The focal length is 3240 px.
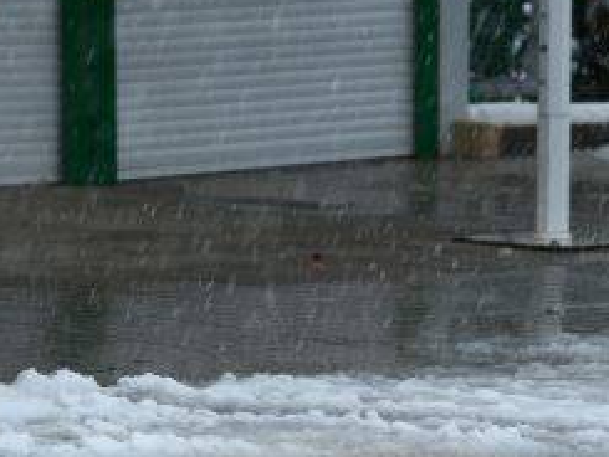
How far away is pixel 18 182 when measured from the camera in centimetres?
1841

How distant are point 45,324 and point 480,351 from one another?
1728 millimetres

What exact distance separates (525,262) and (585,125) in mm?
6201

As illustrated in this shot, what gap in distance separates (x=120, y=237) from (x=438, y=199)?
8.31ft

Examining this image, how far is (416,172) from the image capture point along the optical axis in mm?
19376

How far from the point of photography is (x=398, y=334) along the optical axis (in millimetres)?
12127

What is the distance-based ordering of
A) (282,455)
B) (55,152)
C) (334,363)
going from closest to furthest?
1. (282,455)
2. (334,363)
3. (55,152)

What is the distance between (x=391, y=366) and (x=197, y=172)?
8.09 m

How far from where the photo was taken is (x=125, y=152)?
61.8 feet

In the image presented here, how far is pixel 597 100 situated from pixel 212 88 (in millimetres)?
4925

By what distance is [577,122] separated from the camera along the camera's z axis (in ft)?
67.8

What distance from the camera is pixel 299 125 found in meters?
19.9

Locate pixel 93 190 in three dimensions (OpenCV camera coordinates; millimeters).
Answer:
(-1189, -217, 18234)

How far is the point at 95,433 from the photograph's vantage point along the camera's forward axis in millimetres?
9328

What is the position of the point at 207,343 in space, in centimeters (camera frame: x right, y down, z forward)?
(-35, 42, 1177)

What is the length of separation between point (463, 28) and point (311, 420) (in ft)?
36.8

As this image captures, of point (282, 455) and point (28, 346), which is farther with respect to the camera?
point (28, 346)

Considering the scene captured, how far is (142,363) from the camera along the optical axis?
11.2 metres

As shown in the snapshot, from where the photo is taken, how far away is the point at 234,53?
19466mm

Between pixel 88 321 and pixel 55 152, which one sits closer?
pixel 88 321

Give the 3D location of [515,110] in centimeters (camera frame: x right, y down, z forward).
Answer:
(134, -75, 2070)

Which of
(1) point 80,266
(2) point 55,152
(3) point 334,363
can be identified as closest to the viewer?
(3) point 334,363

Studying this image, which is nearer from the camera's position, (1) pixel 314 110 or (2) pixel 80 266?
(2) pixel 80 266
